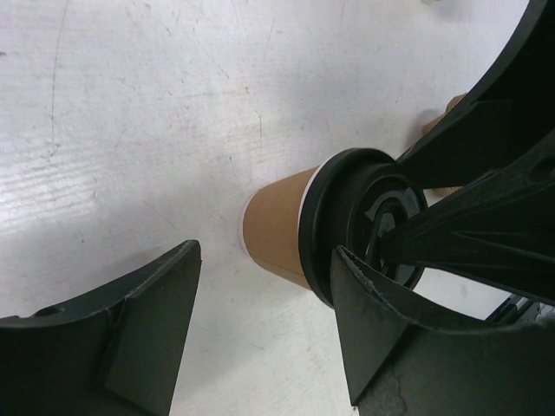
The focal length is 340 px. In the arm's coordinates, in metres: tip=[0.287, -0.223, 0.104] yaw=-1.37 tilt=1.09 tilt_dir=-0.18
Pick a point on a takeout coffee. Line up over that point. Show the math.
Takeout coffee: pixel (279, 227)
Where the gripper would land: (191, 246)
Gap right in the image ≈ 0.026 m
Gap up in the image ≈ 0.012 m
Image right, in the arm's axes = (cos(yaw), sin(yaw)) = (cos(-1.37), sin(-1.37)) = (0.199, -0.980)
Image up, in the arm's axes = (-sin(yaw), cos(yaw)) = (0.980, 0.199)
Move = gap right · image right + gap up · image up = 0.026 · (0.199, -0.980) + 0.012 · (0.980, 0.199) = (0.017, -0.023) m
Target = tip + move = (0.287, -0.223) + (0.017, -0.023) = (0.304, -0.246) m
Length of the move = √(0.017² + (-0.023)²) = 0.029 m
Lined up to begin with (within 0.02 m)? 0.029 ≥ 0.02, so no
